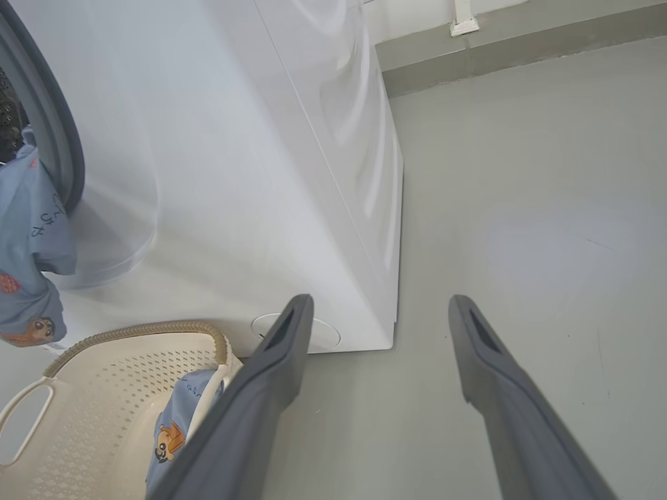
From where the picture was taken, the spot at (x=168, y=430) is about 40.7 cm away.
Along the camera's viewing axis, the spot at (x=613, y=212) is 42.8 cm out.
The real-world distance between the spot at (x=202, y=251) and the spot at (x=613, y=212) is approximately 51.5 cm.
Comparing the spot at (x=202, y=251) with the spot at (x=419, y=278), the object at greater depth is the spot at (x=419, y=278).
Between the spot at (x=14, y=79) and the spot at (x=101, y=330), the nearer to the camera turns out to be the spot at (x=14, y=79).
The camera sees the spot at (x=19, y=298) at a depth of 30.3 cm.
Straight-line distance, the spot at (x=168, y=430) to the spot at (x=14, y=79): 36.5 cm.
